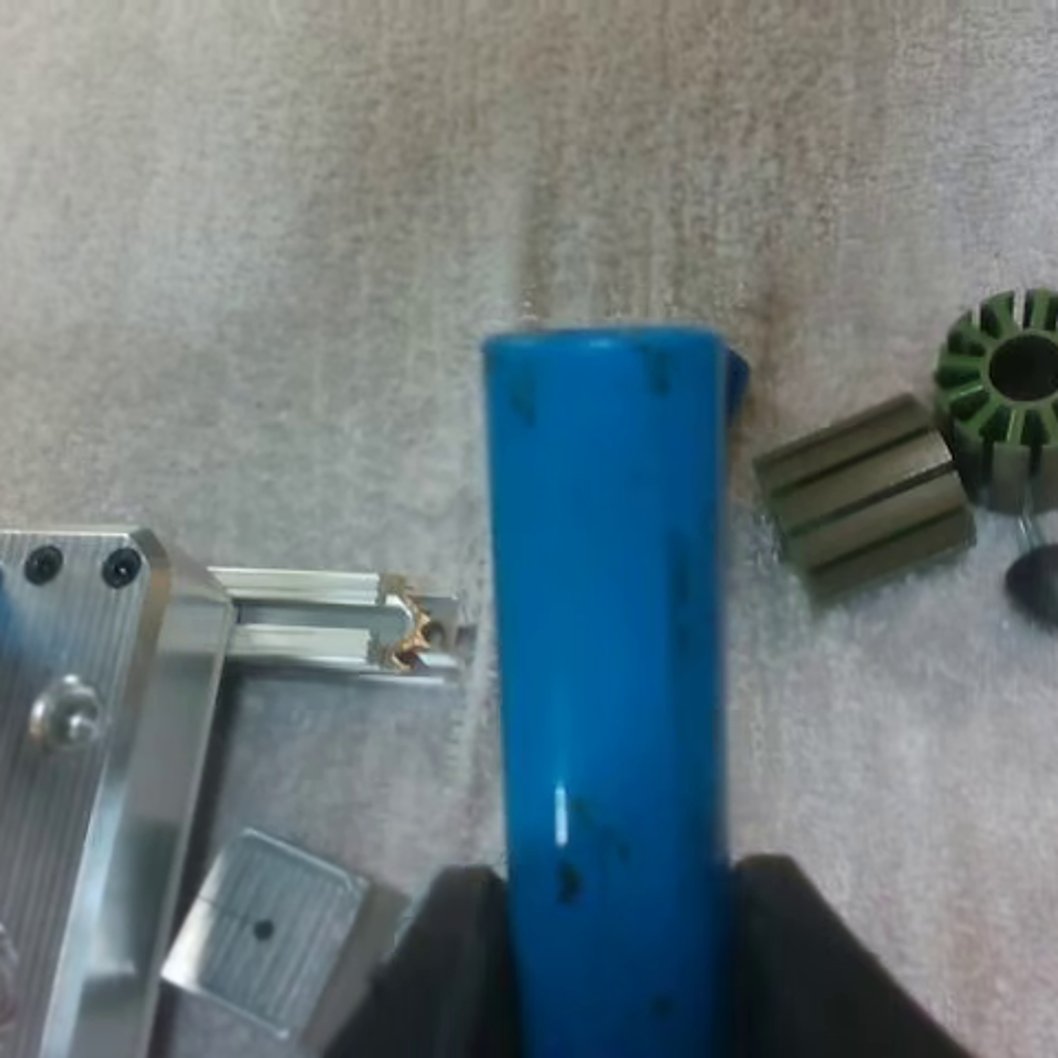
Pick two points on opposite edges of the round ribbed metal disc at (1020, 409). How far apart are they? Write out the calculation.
True span ≈ 5.2 cm
Opposite edges: (995, 507), (1052, 292)
Apparent span = sqrt((1052 - 995)^2 + (507 - 292)^2) = 222 px
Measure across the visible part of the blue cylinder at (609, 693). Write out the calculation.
True span ≈ 1.4 cm
Opposite edges: (503, 693), (721, 693)
Apparent span = 721 - 503 = 218 px
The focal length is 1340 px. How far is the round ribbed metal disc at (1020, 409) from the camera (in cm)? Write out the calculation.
Depth = focal length * true span / apparent span = 1340 * 5.2 / 222 = 31.4 cm
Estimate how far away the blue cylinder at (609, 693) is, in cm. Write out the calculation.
Depth = focal length * true span / apparent span = 1340 * 1.4 / 218 = 8.6 cm
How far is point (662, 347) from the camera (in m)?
0.08
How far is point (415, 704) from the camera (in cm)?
35.9
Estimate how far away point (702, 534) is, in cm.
8.6
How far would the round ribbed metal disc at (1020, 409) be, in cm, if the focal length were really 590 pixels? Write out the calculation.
Depth = focal length * true span / apparent span = 590 * 5.2 / 222 = 13.8 cm
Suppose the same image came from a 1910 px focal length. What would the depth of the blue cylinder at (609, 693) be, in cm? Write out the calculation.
Depth = focal length * true span / apparent span = 1910 * 1.4 / 218 = 12.3 cm
